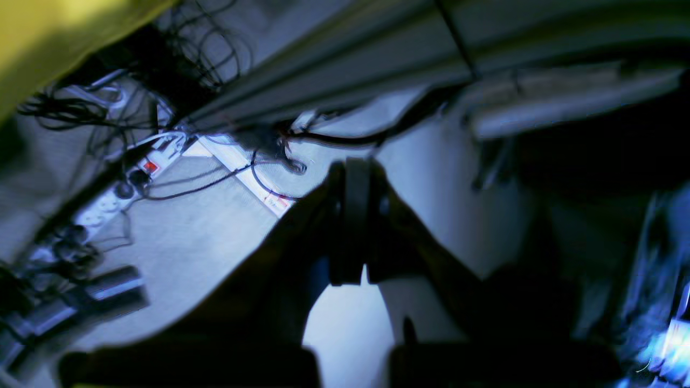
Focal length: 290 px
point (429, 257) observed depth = 7.2cm
